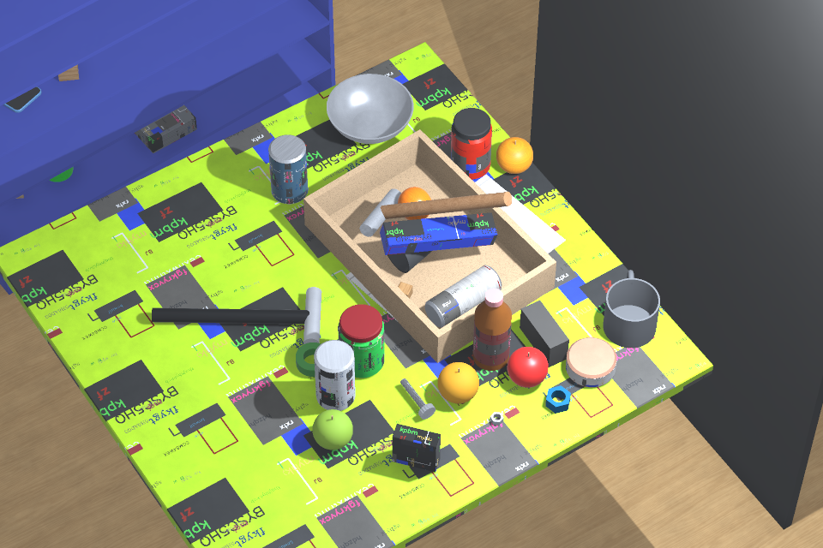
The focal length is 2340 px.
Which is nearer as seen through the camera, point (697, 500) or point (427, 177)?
point (427, 177)

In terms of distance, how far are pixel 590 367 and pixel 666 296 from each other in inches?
30.69

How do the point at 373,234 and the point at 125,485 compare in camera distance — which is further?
the point at 125,485

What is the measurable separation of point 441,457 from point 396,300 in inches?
11.64

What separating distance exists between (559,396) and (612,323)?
0.157m

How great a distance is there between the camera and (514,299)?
158.11 inches

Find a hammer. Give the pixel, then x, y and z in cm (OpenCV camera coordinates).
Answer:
[252,315], at (-27.3, 7.1, 401.8)

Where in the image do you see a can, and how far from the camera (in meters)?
[591,362], 3.947 meters

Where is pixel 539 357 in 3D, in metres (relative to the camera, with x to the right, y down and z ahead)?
(0.215, 0.140, 3.923)

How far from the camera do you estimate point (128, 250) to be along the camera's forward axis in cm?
413.2

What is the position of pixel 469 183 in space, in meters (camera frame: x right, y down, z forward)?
(0.102, -0.160, 4.129)

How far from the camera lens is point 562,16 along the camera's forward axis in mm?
4519

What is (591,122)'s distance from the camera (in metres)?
4.622

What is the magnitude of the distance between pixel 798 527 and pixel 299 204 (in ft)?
4.177

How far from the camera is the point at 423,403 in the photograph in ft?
12.842

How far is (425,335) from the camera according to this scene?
3.967 m

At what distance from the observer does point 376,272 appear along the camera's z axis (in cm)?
401.0

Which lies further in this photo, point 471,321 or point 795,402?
point 795,402

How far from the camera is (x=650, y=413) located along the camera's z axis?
15.977 feet
